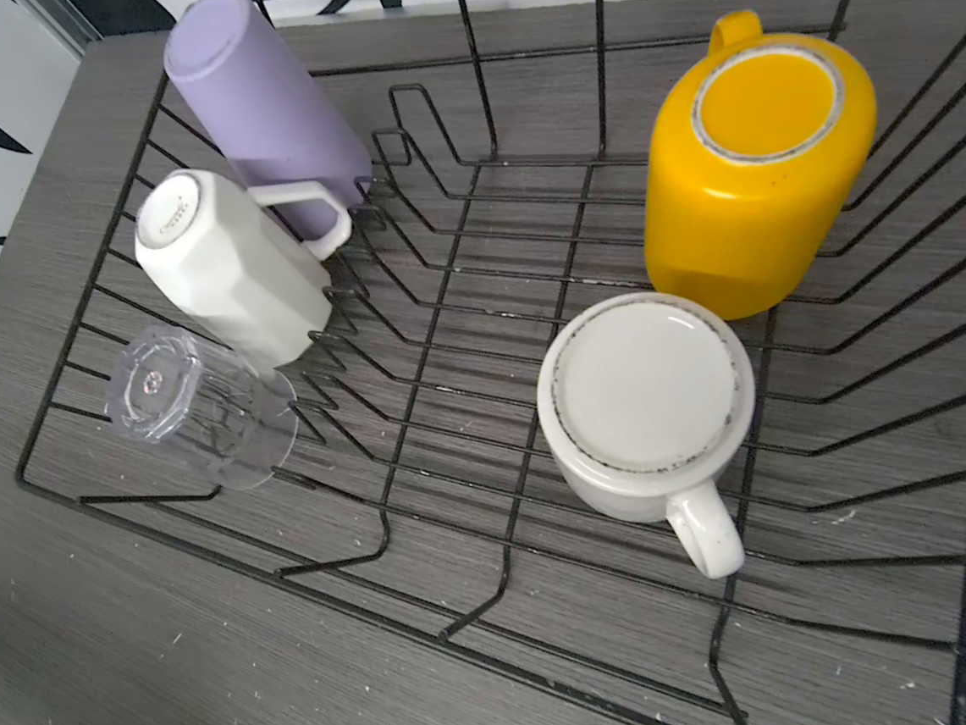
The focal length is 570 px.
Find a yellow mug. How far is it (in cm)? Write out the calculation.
Position in the image: (768, 119)
Edges: (655, 122), (837, 213)
Apparent size = √((837 − 655)² + (213 − 122)²) = 203 px
Actual size ≈ 8.0 cm
Depth = focal length × actual size ÷ apparent size = 570 × 8.0 ÷ 203 = 22.5 cm
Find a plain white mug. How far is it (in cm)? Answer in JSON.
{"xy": [649, 370], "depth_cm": 22.9}
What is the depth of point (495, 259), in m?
0.38
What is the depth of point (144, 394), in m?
0.32
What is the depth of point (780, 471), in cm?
29.6
